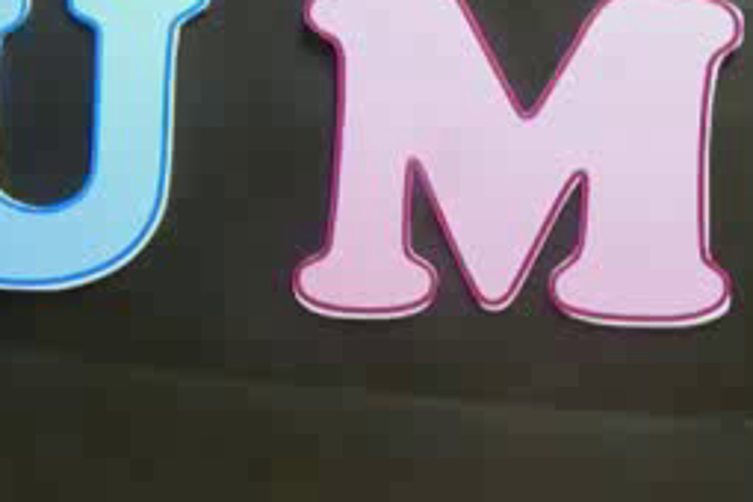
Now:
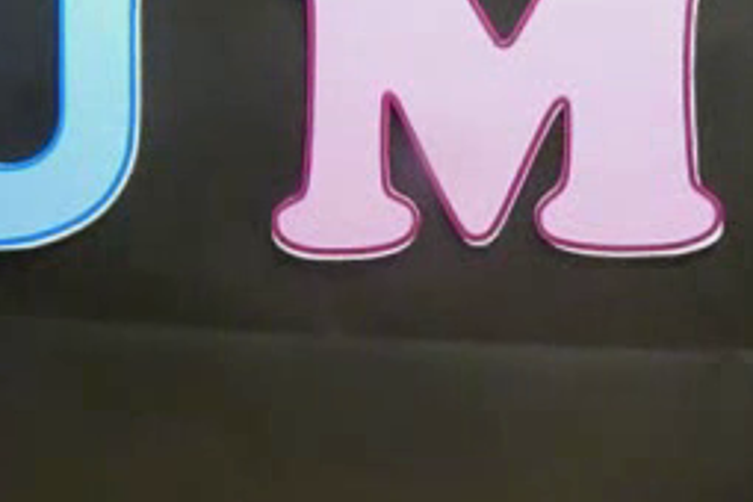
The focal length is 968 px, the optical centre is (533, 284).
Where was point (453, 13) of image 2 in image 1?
[479, 83]
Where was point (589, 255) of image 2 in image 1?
[599, 324]
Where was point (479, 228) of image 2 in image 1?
[495, 294]
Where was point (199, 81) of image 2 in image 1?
[229, 137]
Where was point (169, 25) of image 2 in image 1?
[203, 80]
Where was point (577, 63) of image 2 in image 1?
[596, 137]
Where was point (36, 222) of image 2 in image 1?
[64, 265]
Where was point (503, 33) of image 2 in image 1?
[526, 105]
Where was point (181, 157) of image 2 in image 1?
[208, 210]
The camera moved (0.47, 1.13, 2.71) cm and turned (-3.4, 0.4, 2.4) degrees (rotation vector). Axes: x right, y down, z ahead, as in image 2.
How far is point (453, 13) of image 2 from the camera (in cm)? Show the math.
In image 1: (479, 83)
Lens distortion: too large to triangulate
Estimated depth: about 73.3 cm
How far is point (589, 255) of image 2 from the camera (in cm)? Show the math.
In image 1: (599, 324)
Lens distortion: small
Corrected for the turn = (599, 324) rotated by (3.4, -0.4, -2.4) degrees = (593, 264)
Disparity in y = 264 - 255 = 9 px, too small to triangulate
Estimated depth: about 77.3 cm
